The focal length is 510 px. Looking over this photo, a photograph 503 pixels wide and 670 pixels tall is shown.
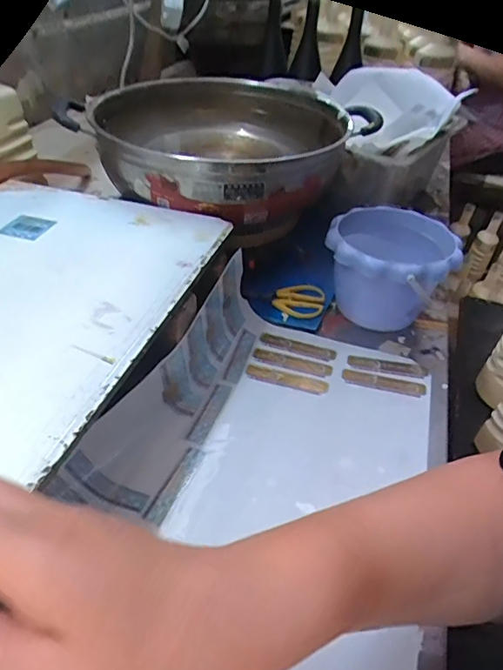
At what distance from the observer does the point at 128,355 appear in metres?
0.40

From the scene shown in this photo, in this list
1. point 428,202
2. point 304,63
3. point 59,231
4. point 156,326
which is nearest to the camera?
point 156,326

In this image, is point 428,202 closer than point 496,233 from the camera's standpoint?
Yes

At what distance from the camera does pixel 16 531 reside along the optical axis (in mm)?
177

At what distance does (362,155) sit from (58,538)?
0.70m

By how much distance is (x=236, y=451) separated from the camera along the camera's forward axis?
48.6 centimetres

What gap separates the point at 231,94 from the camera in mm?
787

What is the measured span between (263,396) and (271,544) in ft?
1.04

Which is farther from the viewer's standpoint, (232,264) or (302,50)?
(302,50)

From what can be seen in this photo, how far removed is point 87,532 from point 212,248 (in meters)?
0.37

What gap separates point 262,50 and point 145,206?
2.802 ft

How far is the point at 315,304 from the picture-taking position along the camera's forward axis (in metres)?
0.66

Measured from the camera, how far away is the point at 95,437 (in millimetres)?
435

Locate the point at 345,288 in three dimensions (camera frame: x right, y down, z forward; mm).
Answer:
(119, -59, 643)

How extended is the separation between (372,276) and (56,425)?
1.222 feet

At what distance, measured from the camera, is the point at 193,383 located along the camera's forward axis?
54.3cm

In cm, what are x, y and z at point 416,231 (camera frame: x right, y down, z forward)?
(21.9, -13.8, 67.6)

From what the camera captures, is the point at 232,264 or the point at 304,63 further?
the point at 304,63

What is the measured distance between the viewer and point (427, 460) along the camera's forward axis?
49.6 cm

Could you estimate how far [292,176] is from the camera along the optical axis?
561 millimetres

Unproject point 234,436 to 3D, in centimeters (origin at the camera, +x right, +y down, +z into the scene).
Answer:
(-1.7, 10.0, 50.3)

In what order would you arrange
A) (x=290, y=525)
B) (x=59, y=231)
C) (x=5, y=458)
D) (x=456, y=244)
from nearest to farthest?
1. (x=290, y=525)
2. (x=5, y=458)
3. (x=59, y=231)
4. (x=456, y=244)

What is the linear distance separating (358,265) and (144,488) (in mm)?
325
